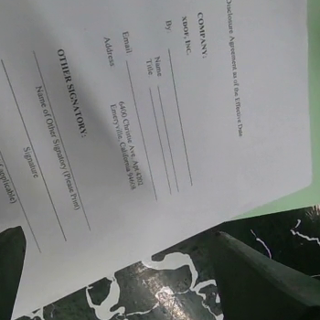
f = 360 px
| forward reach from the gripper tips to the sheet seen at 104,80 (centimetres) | 6 |
